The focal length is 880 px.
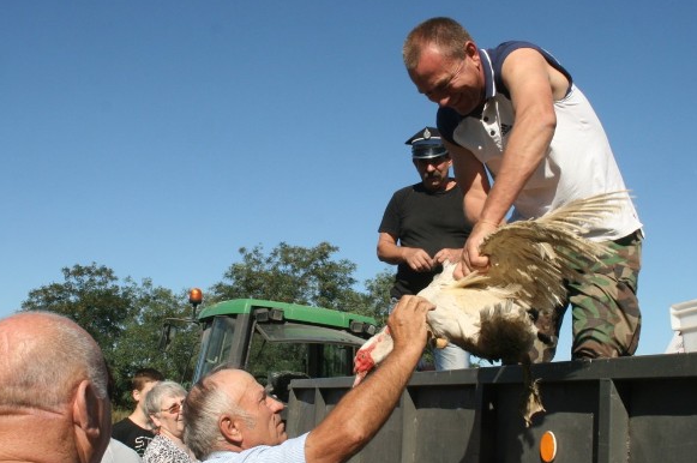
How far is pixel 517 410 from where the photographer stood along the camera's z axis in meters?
3.30

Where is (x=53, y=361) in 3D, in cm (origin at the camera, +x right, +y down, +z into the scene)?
(-58, 26, 173)

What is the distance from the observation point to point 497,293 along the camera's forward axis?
2952 millimetres

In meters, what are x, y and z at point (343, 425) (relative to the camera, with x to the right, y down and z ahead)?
(-0.01, 0.56, 2.54)

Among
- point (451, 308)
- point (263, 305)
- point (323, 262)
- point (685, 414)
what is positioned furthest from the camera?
point (323, 262)

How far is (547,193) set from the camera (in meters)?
3.41

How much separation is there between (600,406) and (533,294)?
0.47m

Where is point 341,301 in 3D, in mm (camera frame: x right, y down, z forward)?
(-287, 2836, 35295)

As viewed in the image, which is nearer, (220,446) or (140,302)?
(220,446)

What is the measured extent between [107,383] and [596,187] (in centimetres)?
207

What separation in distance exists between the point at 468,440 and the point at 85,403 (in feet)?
7.32

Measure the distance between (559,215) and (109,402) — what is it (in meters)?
1.69

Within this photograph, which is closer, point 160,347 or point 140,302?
point 160,347

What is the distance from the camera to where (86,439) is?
5.80ft

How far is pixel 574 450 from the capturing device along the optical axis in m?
2.89

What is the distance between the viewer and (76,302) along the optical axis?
47238 millimetres

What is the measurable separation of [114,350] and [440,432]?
121 ft

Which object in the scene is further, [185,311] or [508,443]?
[185,311]

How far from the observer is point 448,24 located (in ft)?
10.7

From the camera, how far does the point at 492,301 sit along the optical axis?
2.93 metres

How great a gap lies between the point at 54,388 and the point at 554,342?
2.19 meters

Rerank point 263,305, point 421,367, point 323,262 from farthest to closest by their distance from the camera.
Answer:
point 323,262, point 263,305, point 421,367

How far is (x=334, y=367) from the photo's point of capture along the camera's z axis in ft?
30.7
